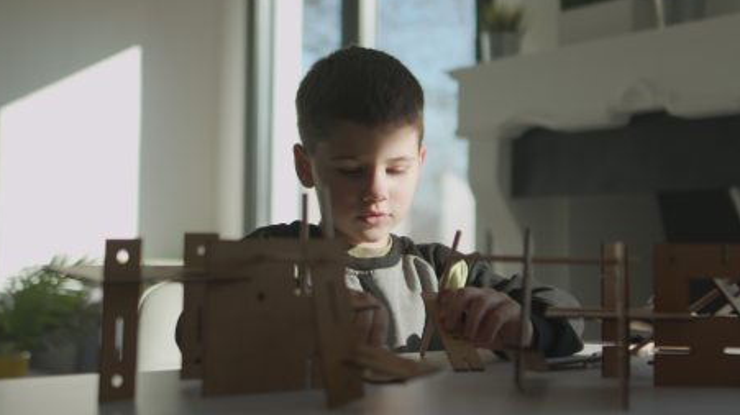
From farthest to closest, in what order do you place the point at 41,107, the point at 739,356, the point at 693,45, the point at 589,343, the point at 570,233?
1. the point at 41,107
2. the point at 570,233
3. the point at 693,45
4. the point at 589,343
5. the point at 739,356

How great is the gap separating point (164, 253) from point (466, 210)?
1915 millimetres

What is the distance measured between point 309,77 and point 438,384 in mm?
577

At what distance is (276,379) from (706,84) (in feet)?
6.20

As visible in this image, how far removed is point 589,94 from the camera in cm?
271

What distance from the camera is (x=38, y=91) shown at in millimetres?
4978

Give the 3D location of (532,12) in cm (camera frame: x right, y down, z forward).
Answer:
(51, -62, 342)

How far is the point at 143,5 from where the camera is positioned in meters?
5.23

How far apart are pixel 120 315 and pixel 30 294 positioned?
8.40 ft

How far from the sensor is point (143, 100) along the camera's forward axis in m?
5.24

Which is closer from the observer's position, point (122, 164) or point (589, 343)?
point (589, 343)

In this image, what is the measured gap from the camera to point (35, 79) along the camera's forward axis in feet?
16.3

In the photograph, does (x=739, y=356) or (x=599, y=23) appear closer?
(x=739, y=356)

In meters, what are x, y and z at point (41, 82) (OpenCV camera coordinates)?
(-1.47, -0.56, 4.98)

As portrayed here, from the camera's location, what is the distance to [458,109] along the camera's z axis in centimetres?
320

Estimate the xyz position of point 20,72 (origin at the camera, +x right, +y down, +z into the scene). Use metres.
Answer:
(-1.55, -0.60, 4.93)

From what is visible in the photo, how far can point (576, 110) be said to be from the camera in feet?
9.01

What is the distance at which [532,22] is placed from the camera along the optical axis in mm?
3428

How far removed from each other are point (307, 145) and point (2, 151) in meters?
3.93

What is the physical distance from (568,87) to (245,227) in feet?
8.80

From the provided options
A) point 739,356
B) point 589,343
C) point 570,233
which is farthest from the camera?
point 570,233

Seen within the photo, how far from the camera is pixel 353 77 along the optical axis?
1216 mm

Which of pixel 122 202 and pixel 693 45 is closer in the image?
pixel 693 45
